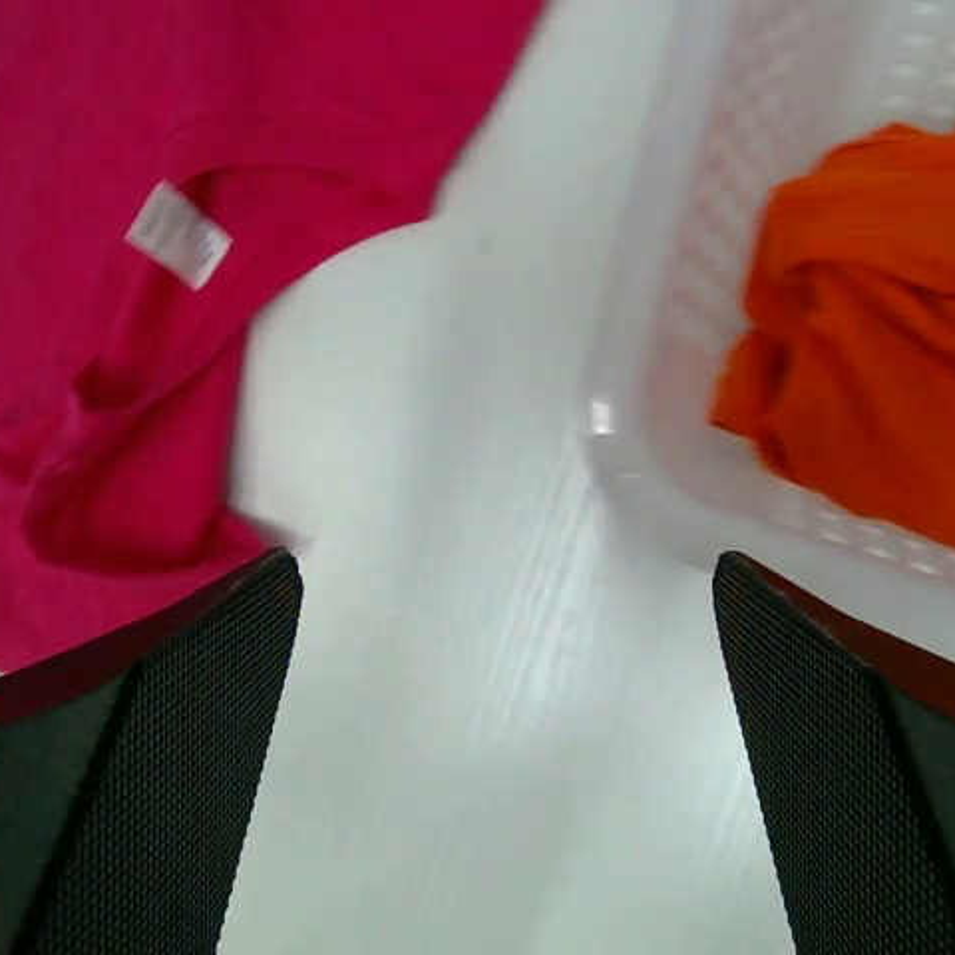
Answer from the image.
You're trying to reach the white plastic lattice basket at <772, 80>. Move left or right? Should be right.
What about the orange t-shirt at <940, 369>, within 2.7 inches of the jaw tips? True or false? False.
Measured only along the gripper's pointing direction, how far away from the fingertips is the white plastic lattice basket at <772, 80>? About 19.1 centimetres.
